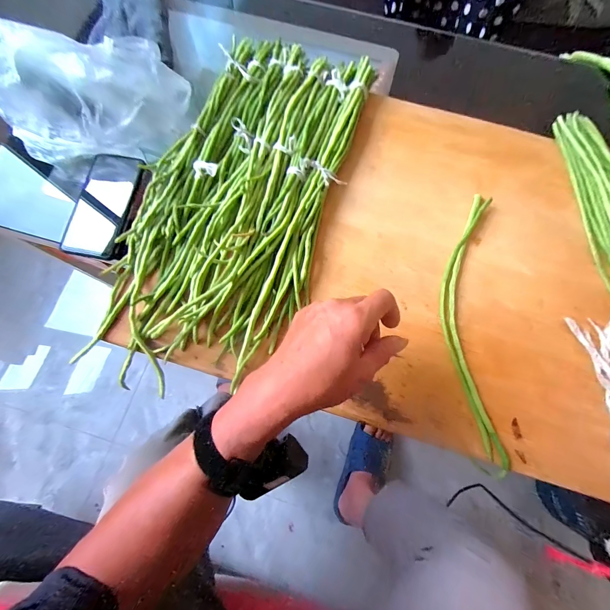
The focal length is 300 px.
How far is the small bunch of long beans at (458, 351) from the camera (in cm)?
39.3
